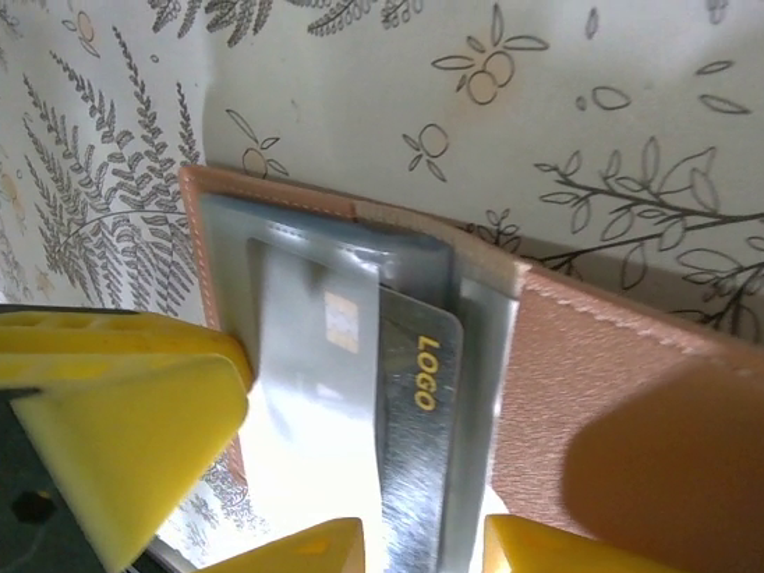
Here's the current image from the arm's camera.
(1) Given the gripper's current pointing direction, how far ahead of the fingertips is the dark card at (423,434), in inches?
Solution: The dark card at (423,434) is 0.5 in ahead.
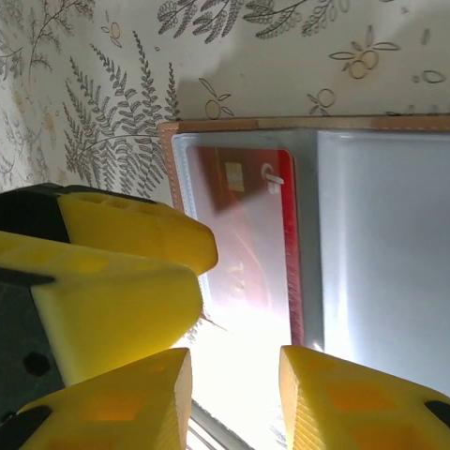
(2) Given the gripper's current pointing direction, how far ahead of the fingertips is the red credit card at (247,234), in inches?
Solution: The red credit card at (247,234) is 2.7 in ahead.
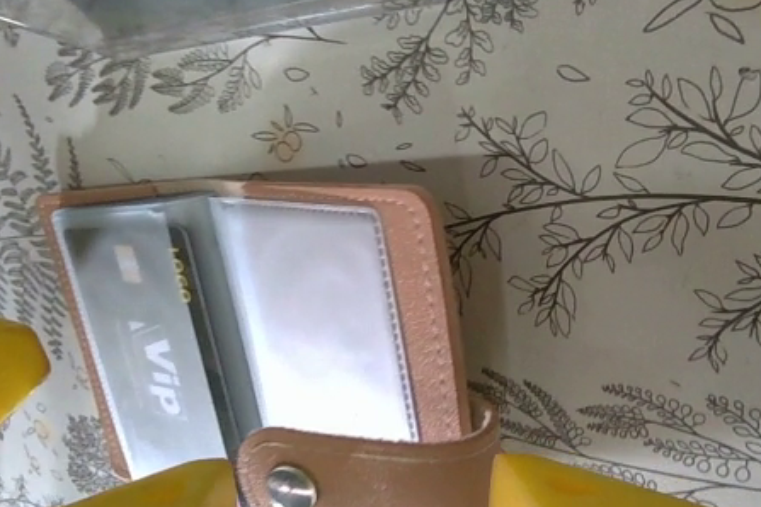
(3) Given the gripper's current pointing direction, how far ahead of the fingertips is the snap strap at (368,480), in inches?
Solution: The snap strap at (368,480) is 0.8 in ahead.
